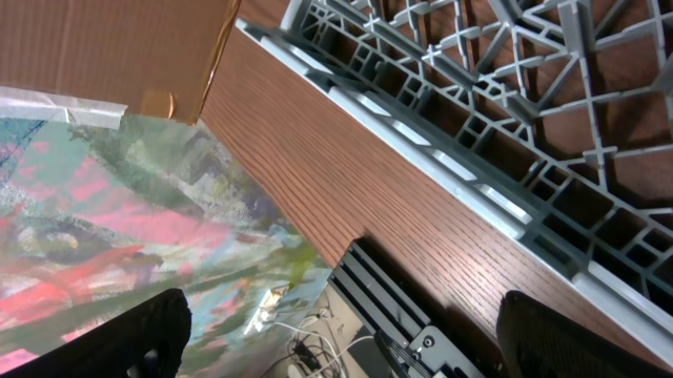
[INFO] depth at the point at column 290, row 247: 1.056 meters
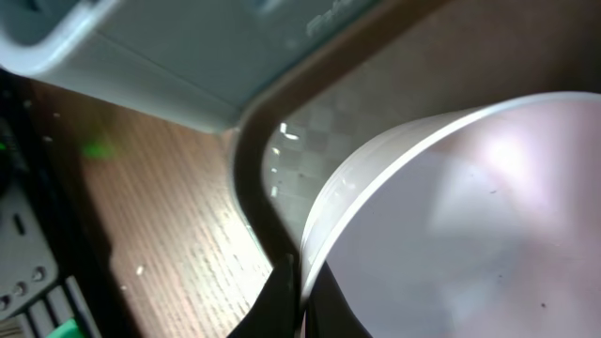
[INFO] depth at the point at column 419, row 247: 0.128 meters
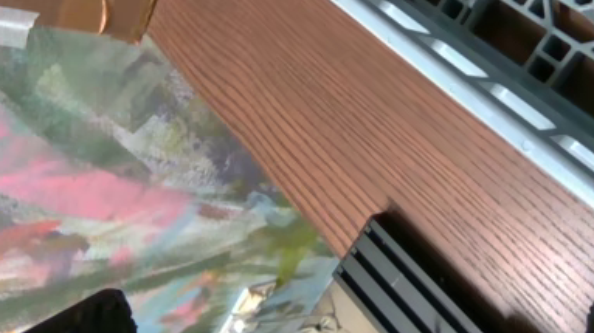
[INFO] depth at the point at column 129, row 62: 0.603 meters
